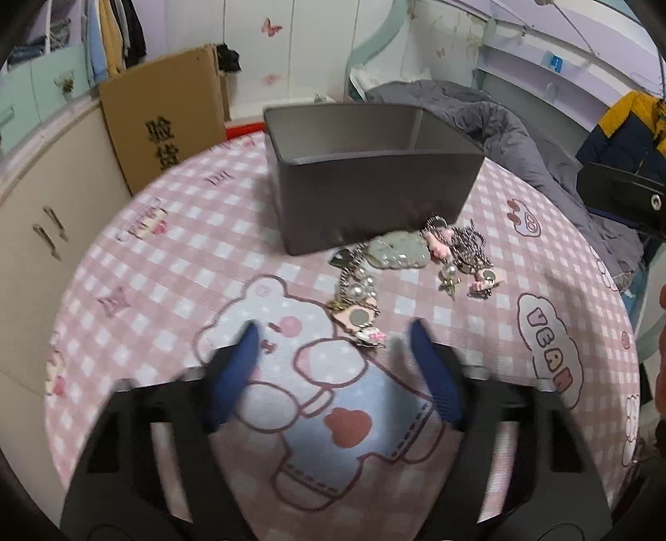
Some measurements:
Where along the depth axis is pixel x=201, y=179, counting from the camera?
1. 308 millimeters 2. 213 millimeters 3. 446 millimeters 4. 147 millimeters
2.
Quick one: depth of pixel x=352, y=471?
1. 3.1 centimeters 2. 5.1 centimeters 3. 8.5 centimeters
3.
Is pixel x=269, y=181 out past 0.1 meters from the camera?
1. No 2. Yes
2.
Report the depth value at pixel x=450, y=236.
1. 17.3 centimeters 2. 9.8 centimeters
1.
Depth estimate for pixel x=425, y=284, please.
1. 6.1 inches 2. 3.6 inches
1.
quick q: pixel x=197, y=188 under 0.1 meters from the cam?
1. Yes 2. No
2.
